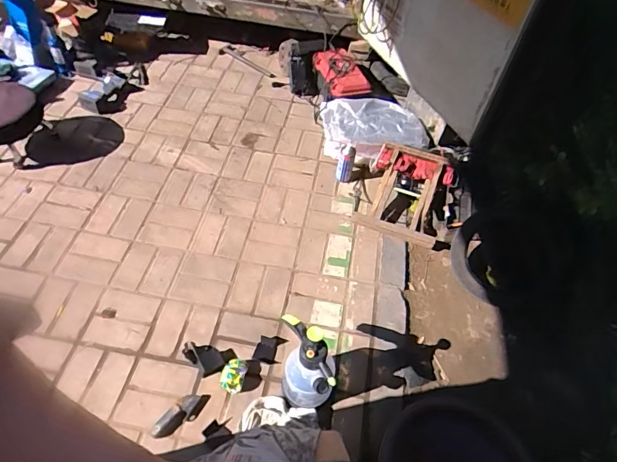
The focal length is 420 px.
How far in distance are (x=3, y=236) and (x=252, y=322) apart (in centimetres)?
98.2

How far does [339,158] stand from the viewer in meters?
1.766

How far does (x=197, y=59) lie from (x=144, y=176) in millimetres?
960

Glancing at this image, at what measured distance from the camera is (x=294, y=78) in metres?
2.235

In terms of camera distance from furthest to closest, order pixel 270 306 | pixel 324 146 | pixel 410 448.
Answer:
pixel 324 146
pixel 270 306
pixel 410 448

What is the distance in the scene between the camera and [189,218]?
1.603 meters

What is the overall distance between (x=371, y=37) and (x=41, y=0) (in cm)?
174.7

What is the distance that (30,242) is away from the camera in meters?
1.504

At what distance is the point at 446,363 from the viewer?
132.8 cm

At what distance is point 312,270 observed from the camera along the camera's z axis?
4.917 ft

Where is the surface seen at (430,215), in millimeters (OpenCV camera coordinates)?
(489, -61, 1675)

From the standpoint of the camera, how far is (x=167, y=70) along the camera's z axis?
227.7 centimetres

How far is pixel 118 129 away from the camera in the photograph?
1.881 meters

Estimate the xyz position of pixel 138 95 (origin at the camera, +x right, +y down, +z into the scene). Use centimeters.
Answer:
(-84.5, -67.1, 206.7)

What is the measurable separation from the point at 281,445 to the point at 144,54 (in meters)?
2.147

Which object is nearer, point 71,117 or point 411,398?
point 411,398

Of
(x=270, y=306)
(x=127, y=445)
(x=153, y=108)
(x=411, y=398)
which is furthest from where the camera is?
(x=153, y=108)

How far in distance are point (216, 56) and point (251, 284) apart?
1578 millimetres

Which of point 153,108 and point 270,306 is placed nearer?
point 270,306

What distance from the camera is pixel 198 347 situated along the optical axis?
4.165 ft

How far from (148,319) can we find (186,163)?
29.08 inches

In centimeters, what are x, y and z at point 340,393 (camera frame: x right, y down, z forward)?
(9.4, 47.9, 122.7)

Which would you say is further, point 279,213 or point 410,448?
point 279,213
